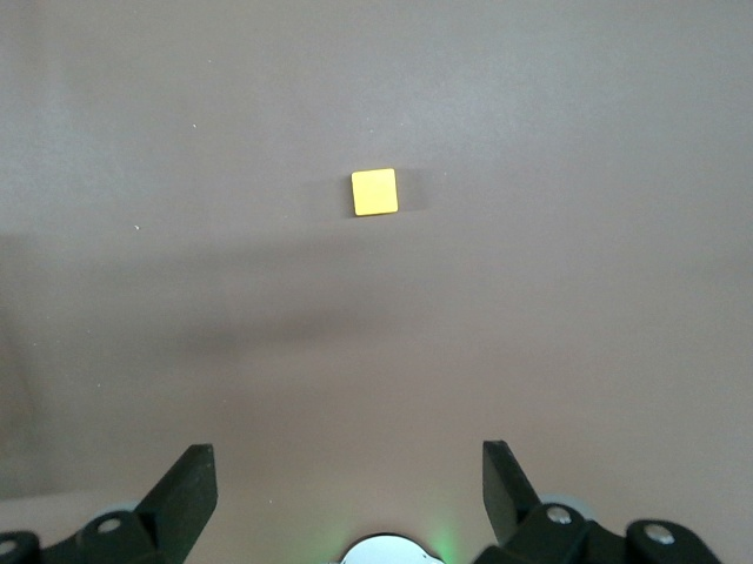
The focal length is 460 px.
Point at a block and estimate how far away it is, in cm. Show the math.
Pixel: (374, 187)
Edge pixels: (373, 171), (377, 214)
Span in pixels = sqrt((377 - 373)^2 + (214 - 171)^2) = 43 px
Real span ≈ 5.0 cm
Depth = focal length * real span / span in pixels = 460 * 5.0 / 43 = 53.5 cm
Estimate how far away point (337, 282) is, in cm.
59.9
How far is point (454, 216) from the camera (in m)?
0.577
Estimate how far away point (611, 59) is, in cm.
53.1
